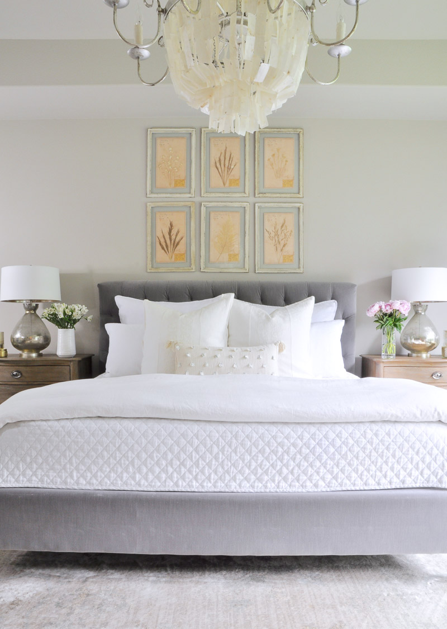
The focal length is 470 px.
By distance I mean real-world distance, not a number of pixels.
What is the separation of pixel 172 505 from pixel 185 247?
2305 mm

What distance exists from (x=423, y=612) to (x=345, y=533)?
0.32 meters

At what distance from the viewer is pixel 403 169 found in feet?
11.8

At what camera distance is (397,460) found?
1659 mm

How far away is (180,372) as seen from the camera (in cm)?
240

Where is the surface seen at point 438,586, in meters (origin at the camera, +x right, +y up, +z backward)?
(0.76, -0.96, -1.65)

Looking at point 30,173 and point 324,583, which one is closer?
point 324,583

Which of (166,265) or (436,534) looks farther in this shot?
(166,265)

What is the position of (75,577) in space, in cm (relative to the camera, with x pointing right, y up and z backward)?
(-54, -95, -168)

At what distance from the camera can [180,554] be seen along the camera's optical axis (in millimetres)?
1750

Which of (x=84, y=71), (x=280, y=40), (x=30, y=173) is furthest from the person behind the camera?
(x=30, y=173)

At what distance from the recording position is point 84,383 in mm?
2078

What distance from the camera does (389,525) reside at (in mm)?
1634

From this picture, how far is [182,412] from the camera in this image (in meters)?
1.66

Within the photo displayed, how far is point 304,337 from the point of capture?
279 centimetres

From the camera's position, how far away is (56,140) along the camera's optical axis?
3.61 metres

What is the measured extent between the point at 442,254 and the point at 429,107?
42.4 inches

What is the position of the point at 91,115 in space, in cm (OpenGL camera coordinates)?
(-100, 151, -353)

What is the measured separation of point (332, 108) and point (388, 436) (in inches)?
103

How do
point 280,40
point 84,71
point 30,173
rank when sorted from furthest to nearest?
1. point 30,173
2. point 84,71
3. point 280,40

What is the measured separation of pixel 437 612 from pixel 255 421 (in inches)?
32.5

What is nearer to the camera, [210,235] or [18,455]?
[18,455]

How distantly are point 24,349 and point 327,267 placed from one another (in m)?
2.30
